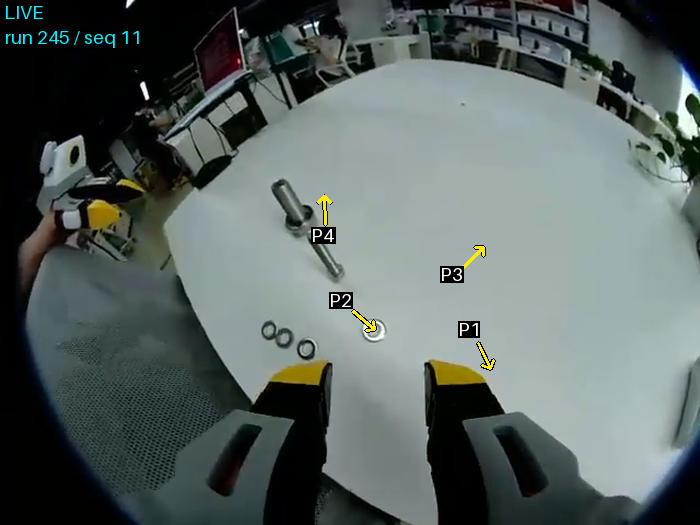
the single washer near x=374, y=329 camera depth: 183 millimetres
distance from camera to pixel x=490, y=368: 146 millimetres
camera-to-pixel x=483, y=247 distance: 201 millimetres
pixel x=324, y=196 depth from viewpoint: 286 millimetres
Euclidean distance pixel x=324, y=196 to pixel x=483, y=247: 200 millimetres
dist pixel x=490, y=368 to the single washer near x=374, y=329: 98 millimetres
